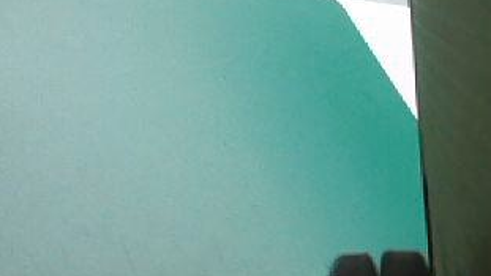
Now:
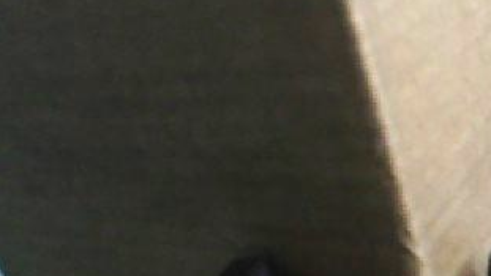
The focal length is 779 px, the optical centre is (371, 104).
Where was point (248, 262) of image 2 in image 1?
on the gripper
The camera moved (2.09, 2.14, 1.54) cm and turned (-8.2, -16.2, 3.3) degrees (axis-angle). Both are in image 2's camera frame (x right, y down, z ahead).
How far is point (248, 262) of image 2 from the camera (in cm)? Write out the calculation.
Same point in image 1: it moves with the camera, so can't triangulate
Depth ≈ 11.2 cm
